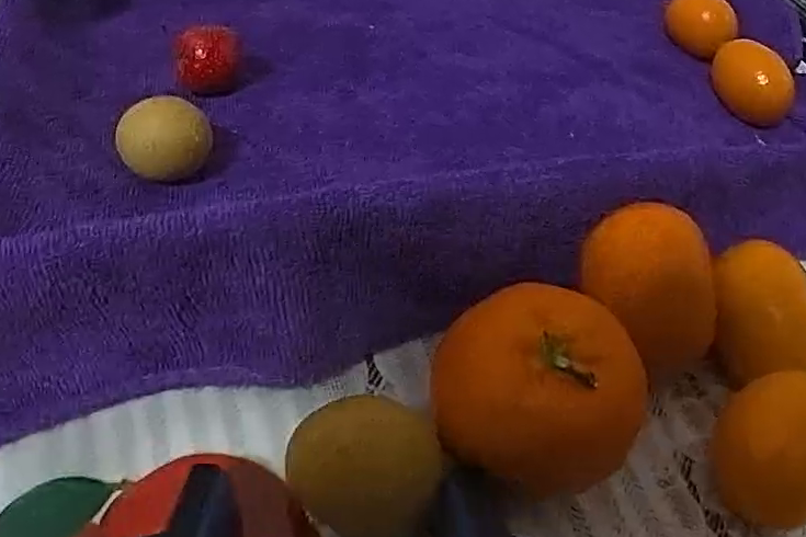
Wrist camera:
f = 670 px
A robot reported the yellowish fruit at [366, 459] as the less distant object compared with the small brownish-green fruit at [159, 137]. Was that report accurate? Yes.
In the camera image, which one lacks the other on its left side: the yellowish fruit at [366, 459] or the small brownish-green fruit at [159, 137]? The small brownish-green fruit.
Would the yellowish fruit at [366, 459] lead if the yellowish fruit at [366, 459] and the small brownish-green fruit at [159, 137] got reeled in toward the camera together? Yes.
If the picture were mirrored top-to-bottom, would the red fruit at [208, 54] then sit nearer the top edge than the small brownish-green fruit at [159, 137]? No.
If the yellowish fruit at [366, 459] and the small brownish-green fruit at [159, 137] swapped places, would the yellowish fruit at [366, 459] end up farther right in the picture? No.
